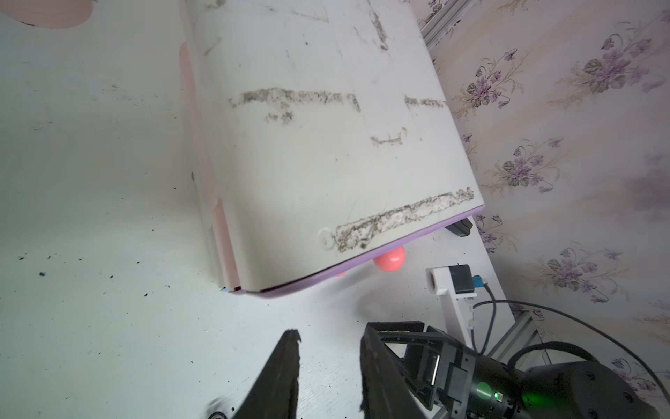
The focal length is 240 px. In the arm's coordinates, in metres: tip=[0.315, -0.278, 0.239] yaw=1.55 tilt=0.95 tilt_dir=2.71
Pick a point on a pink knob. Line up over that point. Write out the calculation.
Pink knob: at (389, 264)
Where the gripper would land: (237, 315)
Offset right in the picture ~ 0.068 m
Offset up in the picture ~ 0.037 m
Picture right, in the arm's axes = (cos(yaw), sin(yaw)) = (cos(1.55), sin(1.55)) = (0.021, 1.000)
Picture up, in the arm's axes = (-sin(yaw), cos(yaw)) = (-1.000, 0.021)
Move = offset right * picture right + offset up * picture up = 0.068 * (0.021, 1.000) + 0.037 * (-1.000, 0.021) = (-0.036, 0.069) m
New position = tip + move = (0.315, -0.278) + (-0.036, 0.069) = (0.279, -0.209) m
Distance to move = sqrt((-0.036)**2 + 0.069**2) = 0.078 m
Lined up before moving (within 0.02 m)? 0.078 >= 0.02, so no
